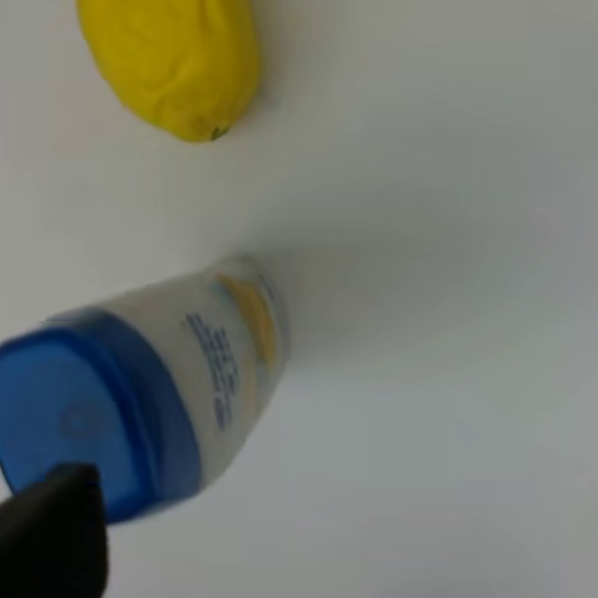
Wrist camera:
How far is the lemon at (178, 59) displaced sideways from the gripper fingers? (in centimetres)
6.8 to the left
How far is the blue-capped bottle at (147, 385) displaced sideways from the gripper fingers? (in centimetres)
5.2 to the left
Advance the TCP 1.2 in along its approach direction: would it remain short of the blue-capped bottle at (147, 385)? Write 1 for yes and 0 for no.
1
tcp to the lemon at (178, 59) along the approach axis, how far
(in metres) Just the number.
0.176
